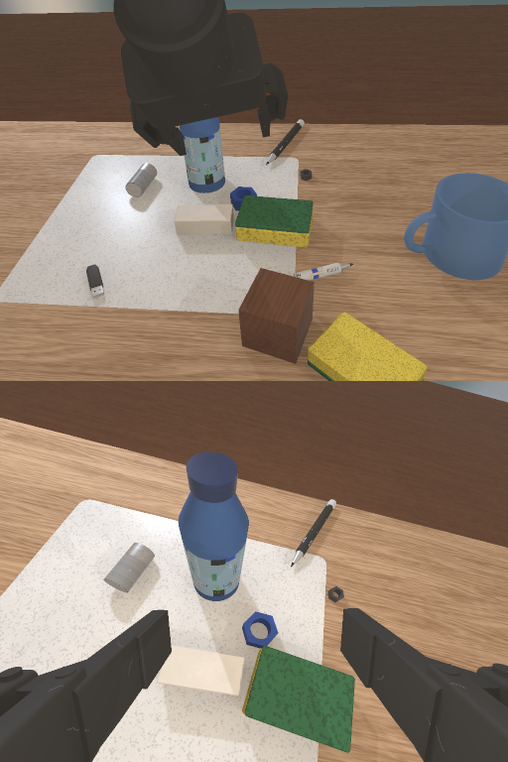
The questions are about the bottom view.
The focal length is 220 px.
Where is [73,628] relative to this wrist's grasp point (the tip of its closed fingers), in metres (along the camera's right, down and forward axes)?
(-0.178, 0.025, 0.101)

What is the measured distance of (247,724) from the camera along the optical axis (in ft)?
0.650

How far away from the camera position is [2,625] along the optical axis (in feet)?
0.688

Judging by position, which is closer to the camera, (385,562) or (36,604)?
(36,604)

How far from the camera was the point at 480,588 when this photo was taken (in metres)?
0.309

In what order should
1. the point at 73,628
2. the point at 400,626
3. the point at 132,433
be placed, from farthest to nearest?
the point at 132,433
the point at 400,626
the point at 73,628

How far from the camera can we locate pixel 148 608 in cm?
23.5

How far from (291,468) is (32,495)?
6.087ft

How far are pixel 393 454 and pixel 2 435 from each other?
2.716m

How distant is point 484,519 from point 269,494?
249.4 centimetres

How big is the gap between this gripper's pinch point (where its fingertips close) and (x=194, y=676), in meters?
0.108

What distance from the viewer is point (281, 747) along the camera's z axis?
0.193 metres

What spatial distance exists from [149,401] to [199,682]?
268.5 cm

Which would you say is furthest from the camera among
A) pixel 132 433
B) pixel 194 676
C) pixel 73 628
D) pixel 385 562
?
pixel 132 433

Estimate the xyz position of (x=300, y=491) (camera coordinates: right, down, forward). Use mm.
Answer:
(365, -632, 1740)

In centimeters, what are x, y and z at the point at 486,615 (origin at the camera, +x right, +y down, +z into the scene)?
(30.5, 5.8, 28.8)

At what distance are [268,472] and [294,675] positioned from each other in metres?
1.849

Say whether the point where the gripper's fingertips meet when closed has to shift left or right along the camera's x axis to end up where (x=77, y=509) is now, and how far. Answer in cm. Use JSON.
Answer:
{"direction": "left", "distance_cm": 22.7}

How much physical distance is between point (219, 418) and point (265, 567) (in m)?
2.330

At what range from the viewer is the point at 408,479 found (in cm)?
201.6

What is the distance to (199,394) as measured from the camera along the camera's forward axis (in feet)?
7.323

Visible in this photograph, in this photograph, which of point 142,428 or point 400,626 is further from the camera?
point 142,428

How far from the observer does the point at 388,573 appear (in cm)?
30.0

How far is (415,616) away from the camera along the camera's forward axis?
0.274 meters

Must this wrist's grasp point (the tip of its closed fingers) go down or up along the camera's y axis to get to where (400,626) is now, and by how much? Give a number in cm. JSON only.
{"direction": "down", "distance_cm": 3.5}

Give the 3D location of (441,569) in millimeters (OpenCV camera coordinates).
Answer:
(268, -2, 315)

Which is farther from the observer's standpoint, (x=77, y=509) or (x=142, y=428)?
(x=142, y=428)
